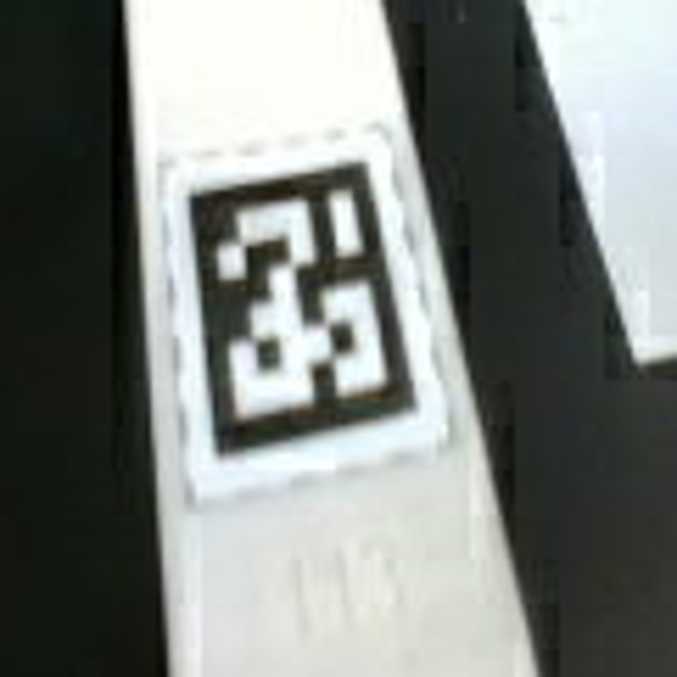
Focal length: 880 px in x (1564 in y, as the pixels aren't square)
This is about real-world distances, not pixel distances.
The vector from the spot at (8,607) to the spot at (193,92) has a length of 4.3 cm.
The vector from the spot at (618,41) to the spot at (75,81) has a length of 9.2 cm.
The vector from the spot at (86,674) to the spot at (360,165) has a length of 4.7 cm.
